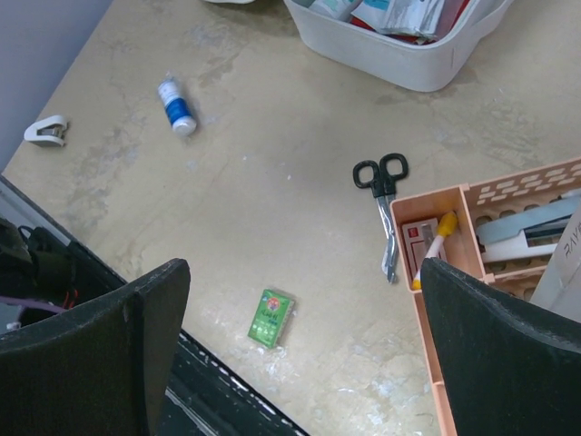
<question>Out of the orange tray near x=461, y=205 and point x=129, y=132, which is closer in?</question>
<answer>That would be the orange tray near x=461, y=205.</answer>
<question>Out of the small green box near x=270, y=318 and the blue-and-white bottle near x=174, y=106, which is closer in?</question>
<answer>That would be the small green box.</answer>
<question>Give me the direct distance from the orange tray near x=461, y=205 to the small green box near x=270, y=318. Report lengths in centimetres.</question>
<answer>It comes to 23.5 centimetres.</answer>
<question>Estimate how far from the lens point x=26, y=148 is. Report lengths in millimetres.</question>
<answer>It's roughly 689 millimetres from the lens.</answer>
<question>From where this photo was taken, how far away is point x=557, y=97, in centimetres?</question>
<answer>Estimated at 40.7 centimetres.</answer>
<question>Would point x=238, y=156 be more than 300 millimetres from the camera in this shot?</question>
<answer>Yes</answer>
